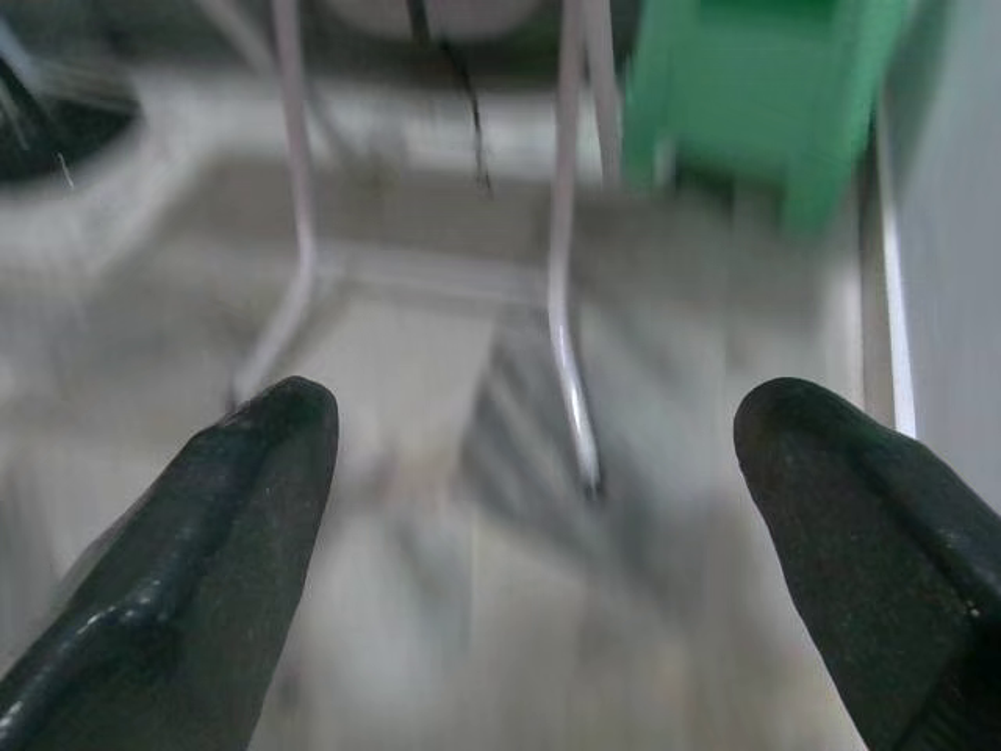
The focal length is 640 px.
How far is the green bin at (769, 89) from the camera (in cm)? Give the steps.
Real size ~ 33.9 cm
Edges: (633, 51), (868, 117)
Size in the image = sqrt((868 - 633)**2 + (117 - 51)**2) = 244 px
Depth = focal length * real size / size in the image = 640 * 33.9 / 244 = 88.9 cm
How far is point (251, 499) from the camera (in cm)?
6.7
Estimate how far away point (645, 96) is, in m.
0.91
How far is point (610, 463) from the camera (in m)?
0.80
